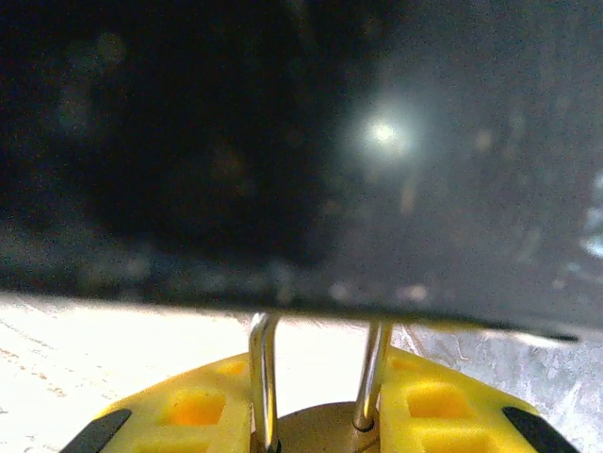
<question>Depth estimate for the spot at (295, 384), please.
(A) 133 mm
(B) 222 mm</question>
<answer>A</answer>
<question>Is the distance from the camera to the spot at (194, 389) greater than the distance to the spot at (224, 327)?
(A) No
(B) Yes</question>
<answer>A</answer>
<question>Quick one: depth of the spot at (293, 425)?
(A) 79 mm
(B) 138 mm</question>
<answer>A</answer>
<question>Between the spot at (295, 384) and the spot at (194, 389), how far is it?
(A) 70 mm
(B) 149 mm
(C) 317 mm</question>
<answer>A</answer>
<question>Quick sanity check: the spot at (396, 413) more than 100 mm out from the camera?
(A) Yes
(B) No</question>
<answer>B</answer>
